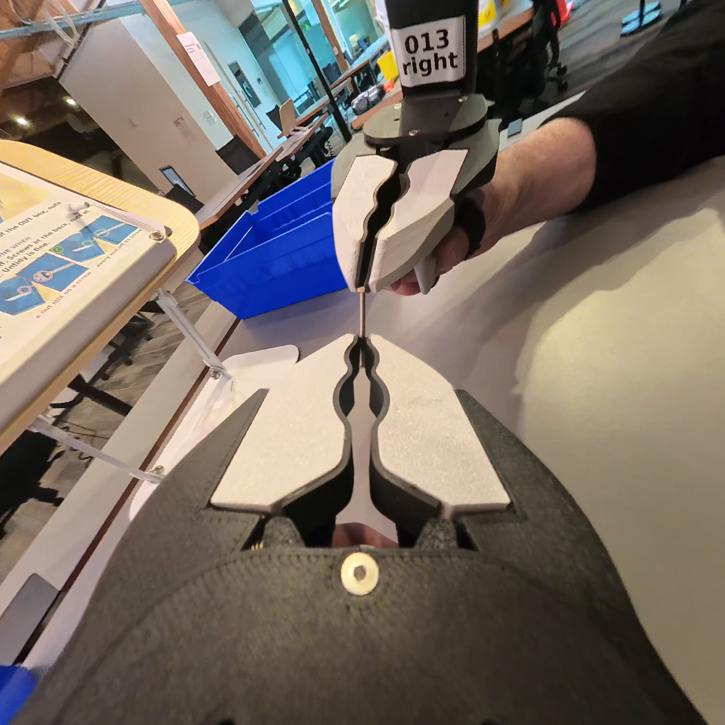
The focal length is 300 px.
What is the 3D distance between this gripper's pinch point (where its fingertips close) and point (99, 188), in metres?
0.35

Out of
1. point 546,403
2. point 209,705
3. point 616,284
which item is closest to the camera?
point 209,705

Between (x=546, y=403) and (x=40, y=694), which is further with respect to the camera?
(x=546, y=403)

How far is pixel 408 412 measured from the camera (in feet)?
0.28

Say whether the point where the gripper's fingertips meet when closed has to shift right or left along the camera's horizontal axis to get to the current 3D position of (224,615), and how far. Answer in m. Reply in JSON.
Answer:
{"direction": "left", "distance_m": 0.020}

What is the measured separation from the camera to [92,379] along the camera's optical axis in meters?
3.65

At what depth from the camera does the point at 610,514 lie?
5.80 inches

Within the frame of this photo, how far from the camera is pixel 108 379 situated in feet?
11.68

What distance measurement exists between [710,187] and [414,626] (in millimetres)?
362

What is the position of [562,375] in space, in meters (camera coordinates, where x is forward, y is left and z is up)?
(0.200, -0.132, -0.008)

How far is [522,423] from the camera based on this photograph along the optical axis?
19.4 centimetres

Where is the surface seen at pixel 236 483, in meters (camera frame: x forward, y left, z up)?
(0.067, 0.028, -0.026)

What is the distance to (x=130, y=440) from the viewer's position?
1.485ft

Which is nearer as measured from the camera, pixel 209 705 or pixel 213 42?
pixel 209 705

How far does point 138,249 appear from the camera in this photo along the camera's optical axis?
260 millimetres

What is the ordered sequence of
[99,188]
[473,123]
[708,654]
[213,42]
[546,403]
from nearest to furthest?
1. [708,654]
2. [473,123]
3. [546,403]
4. [99,188]
5. [213,42]

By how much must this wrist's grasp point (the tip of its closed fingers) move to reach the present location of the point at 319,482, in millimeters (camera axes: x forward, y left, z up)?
(-76, 9, -37)

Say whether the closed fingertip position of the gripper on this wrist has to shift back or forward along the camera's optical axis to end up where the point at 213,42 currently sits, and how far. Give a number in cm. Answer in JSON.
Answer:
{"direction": "forward", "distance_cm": 469.7}

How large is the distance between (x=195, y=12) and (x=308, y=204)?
6969mm

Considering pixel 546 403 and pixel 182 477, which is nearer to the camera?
pixel 182 477

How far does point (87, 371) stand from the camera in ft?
12.18

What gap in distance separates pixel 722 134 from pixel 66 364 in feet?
1.70

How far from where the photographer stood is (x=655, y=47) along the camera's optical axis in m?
0.23

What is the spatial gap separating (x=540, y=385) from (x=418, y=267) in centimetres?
11.9

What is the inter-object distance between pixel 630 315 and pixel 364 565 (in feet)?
0.80

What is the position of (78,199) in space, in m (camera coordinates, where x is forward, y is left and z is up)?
(0.293, 0.273, 0.157)

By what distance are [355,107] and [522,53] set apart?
3.104ft
